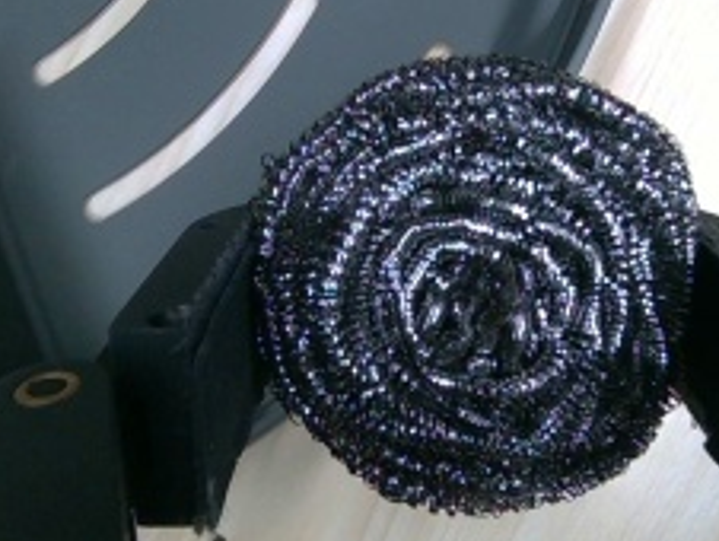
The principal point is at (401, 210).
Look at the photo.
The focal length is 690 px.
From the gripper camera's point of view, where exactly is the round steel scrubber? Please answer with x, y, z in cm using the axes x right, y down, z forward. [0.9, -0.1, 8.2]
